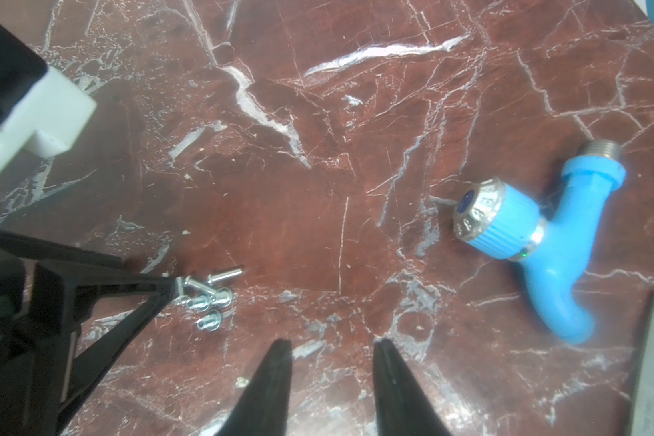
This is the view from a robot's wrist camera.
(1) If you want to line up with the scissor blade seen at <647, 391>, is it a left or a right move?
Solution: Right.
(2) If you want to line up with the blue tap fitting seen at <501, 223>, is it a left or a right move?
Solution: Right.
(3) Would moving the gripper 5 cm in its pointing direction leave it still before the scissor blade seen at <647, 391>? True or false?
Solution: False.
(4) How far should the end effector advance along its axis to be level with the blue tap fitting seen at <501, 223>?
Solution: 0.059 m.
